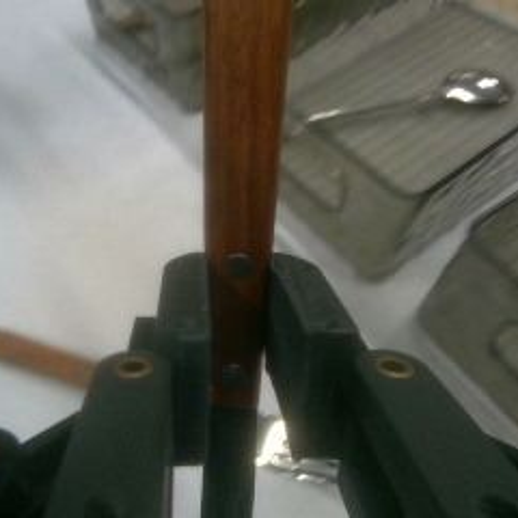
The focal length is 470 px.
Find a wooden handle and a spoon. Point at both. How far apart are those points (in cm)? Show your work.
Wooden handle: pixel (249, 24), depth ~ 7.0 cm
Spoon: pixel (471, 87), depth ~ 32.7 cm
Gap across the image ~ 20.4 cm
Depth gap = 32.7 - 7.0 = 25.7 cm
Straight-line distance = sqrt(gap across the image**2 + depth gap**2) = sqrt(20.4**2 + 25.7**2) = 32.8 cm
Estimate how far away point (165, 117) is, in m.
0.350
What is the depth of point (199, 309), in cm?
7.8
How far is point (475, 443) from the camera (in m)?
0.053
